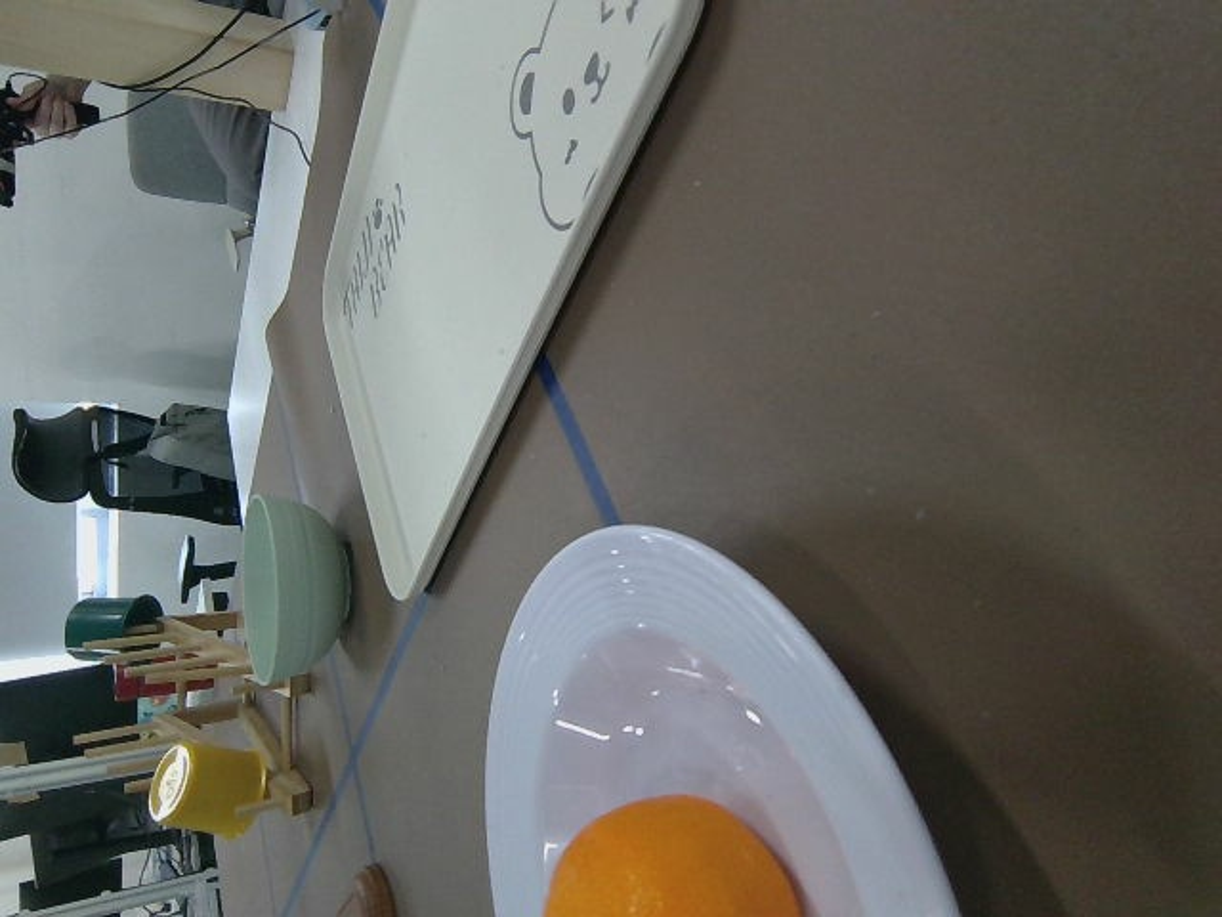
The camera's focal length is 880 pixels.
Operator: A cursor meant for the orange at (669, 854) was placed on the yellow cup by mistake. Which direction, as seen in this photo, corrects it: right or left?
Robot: right
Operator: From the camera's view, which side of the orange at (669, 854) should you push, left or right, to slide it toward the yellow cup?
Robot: right
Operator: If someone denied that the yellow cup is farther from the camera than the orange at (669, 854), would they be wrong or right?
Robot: wrong
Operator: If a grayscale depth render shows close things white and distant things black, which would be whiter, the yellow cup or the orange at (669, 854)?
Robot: the orange
